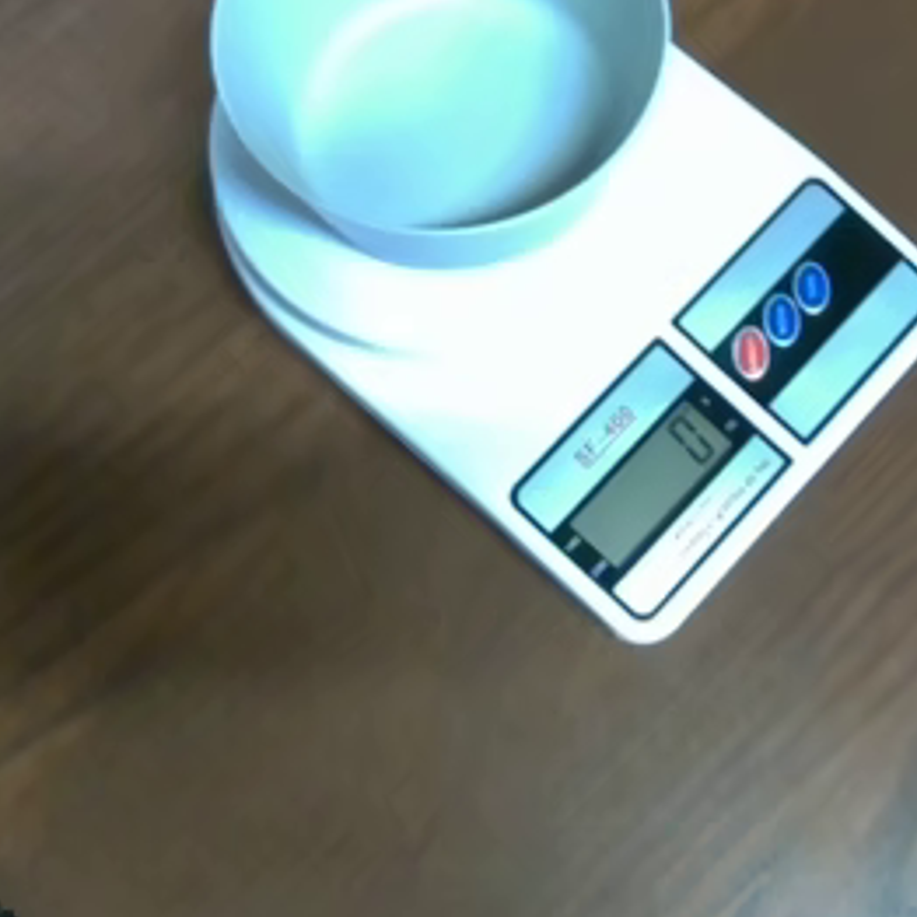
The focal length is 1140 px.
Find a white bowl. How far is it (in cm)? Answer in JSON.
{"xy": [439, 85], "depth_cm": 34.2}
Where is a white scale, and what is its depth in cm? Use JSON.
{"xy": [747, 400], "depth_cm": 34.4}
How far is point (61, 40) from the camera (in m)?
0.392
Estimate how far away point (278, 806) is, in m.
0.335
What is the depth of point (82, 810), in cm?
33.5
